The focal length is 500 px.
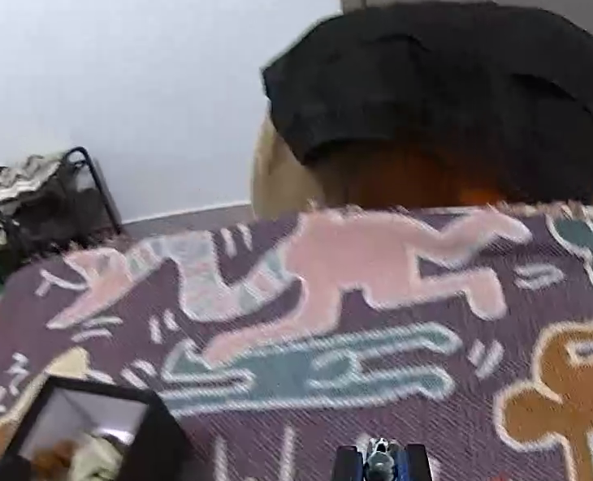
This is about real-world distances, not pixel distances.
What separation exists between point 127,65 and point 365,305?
157.4cm

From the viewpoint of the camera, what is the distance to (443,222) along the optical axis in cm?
41.9

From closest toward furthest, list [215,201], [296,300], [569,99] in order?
[296,300], [569,99], [215,201]

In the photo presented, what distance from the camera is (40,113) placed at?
176.3 cm

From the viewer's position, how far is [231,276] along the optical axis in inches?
17.83

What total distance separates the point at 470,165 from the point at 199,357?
15.85 inches

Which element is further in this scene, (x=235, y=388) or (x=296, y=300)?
(x=296, y=300)

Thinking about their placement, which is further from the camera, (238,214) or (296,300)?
(238,214)

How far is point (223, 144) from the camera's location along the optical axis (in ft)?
5.923

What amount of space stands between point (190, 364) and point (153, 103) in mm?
1538

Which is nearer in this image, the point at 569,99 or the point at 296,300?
the point at 296,300

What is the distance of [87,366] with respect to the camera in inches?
15.85

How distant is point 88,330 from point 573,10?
5.357ft

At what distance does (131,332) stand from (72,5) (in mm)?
1571

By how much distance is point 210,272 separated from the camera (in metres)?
0.462

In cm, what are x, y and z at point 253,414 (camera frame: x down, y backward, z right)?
(11.6, -32.3, -3.1)

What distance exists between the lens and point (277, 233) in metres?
0.455

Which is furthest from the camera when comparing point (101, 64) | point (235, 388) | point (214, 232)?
point (101, 64)

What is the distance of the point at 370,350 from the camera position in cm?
34.8

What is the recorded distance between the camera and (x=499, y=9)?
1.952 ft

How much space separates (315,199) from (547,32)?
37.4 centimetres

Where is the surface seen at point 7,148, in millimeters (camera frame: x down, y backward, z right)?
(-440, -1853, -1228)

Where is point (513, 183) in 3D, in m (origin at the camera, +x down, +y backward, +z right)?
(-0.074, -0.550, 0.252)
